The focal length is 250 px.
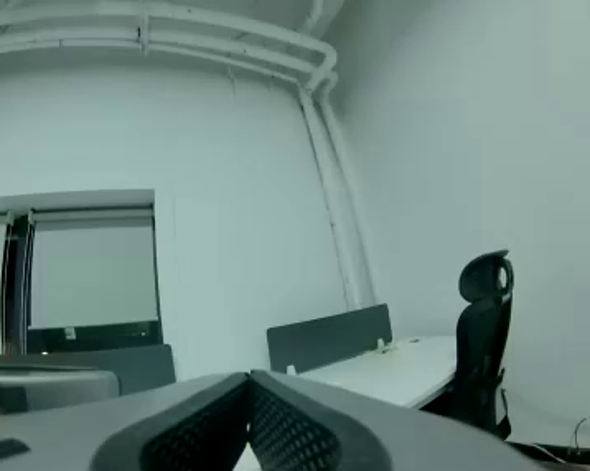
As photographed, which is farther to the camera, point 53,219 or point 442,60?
point 442,60

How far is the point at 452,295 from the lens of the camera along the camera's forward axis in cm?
132.7

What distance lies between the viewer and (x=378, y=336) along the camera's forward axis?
1.395m

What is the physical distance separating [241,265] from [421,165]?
124.1cm

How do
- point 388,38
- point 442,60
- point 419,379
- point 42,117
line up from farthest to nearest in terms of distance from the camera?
1. point 388,38
2. point 442,60
3. point 42,117
4. point 419,379

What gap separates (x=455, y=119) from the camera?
1.295 meters

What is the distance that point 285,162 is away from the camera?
1669mm

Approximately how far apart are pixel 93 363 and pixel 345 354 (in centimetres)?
121.1

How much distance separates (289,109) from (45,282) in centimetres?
201.1

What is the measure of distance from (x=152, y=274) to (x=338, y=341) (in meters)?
1.068

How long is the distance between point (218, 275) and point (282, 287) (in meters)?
0.363

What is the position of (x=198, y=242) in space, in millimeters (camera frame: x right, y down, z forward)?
(-488, 34, 1206)

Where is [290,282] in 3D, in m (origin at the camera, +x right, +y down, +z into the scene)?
(-0.020, 0.263, 1.389)

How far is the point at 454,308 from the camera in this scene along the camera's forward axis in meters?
1.311

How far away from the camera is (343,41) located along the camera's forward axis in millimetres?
1968

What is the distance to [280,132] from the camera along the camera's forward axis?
174.4cm

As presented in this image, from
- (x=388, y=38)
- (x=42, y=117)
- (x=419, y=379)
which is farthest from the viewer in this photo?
(x=388, y=38)

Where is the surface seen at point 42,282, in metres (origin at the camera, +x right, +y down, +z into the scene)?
(-1.303, 0.228, 0.890)

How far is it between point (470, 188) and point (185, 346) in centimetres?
166.5

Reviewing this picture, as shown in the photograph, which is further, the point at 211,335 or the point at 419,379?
the point at 211,335

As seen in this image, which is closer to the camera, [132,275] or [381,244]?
[132,275]

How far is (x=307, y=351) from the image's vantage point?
3.831 ft

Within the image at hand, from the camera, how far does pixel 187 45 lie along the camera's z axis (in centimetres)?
137.0
